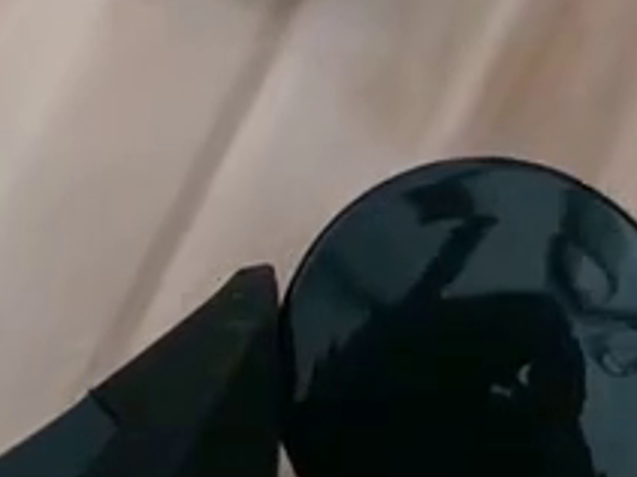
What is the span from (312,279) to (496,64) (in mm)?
158

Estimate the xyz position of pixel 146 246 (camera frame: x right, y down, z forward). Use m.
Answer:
(-0.041, 0.001, 0.243)

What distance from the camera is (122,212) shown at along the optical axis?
24.4 centimetres

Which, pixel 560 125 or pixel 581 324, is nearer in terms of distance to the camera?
pixel 581 324

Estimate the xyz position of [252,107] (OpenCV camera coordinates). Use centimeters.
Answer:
(-1.6, -3.3, 24.5)

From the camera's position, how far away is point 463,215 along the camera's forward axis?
102 millimetres

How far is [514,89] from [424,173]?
149 millimetres

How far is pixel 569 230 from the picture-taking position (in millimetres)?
101

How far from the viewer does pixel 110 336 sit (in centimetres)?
24.2

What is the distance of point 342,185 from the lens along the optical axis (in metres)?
0.244

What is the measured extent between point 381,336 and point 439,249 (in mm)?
11

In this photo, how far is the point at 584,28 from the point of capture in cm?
24.6

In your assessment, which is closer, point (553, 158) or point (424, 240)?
point (424, 240)

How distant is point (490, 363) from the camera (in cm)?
9.8

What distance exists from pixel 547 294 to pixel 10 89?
18.1 centimetres

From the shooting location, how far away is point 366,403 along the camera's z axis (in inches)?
3.90

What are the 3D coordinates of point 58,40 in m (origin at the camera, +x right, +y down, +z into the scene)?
(-0.064, -0.049, 0.245)

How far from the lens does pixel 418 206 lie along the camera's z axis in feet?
0.337

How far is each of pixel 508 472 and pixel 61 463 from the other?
0.155 ft
